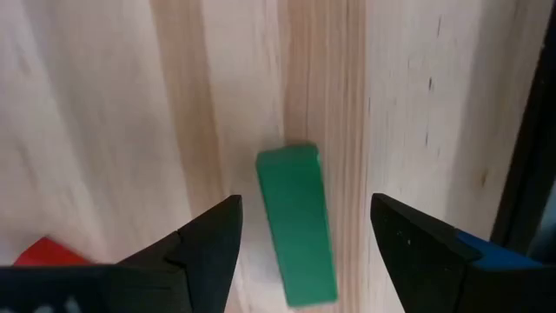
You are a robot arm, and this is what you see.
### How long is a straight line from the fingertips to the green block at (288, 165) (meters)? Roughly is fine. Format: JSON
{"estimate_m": 0.02}

